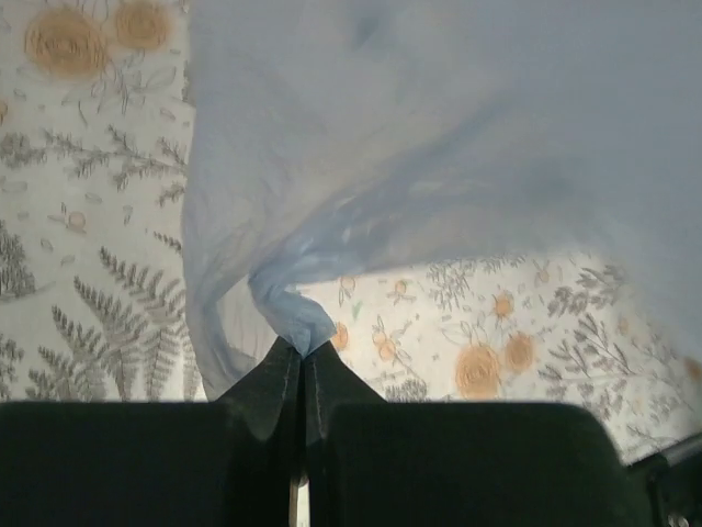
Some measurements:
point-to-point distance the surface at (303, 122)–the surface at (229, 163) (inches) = 1.8
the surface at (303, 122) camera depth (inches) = 9.9
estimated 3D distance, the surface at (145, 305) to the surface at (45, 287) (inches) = 1.9
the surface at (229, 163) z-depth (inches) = 9.6
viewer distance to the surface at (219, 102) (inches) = 10.0
